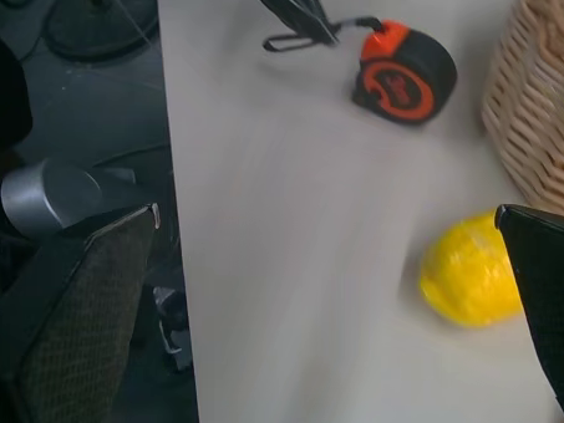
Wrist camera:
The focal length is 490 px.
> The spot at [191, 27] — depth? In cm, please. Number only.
39.4
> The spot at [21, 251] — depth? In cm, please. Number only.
40.3
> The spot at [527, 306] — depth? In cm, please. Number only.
9.1
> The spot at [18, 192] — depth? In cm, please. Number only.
42.0
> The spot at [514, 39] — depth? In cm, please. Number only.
26.4
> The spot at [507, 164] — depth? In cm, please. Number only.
29.1
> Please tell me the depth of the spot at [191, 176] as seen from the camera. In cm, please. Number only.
32.5
